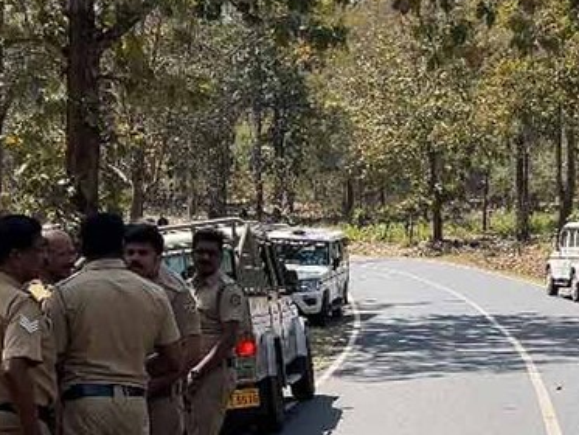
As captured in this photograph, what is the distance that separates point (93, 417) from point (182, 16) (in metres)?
6.69

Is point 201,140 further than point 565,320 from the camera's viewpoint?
Yes

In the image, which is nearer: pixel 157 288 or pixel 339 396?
pixel 157 288

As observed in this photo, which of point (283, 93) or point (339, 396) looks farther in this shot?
point (283, 93)

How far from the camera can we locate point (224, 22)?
14475 millimetres

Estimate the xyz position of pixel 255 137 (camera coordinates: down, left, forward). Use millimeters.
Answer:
(-4238, 1779, 68005)

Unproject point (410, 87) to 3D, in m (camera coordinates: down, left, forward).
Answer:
(-5.61, -5.27, 55.09)

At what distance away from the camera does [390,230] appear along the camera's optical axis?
72.3 meters

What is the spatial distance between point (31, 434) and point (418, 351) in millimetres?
14992

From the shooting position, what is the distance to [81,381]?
5888 millimetres

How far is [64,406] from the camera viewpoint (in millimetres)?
5925

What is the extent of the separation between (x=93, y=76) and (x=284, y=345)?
10.7ft

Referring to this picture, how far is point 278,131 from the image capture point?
7064 cm

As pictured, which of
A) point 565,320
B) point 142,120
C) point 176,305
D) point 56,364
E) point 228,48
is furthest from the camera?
point 228,48

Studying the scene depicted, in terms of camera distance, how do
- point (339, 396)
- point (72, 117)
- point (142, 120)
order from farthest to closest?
1. point (142, 120)
2. point (339, 396)
3. point (72, 117)

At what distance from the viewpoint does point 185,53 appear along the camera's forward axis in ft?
95.2

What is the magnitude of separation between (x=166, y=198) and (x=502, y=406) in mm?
67812

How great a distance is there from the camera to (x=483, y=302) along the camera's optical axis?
101 ft

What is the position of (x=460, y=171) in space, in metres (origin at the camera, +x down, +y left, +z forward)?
(-2.22, -8.32, 61.54)

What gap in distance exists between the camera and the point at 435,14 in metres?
14.8

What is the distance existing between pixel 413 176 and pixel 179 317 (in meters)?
53.9

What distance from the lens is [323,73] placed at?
7315 cm

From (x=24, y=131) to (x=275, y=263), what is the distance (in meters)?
2.94
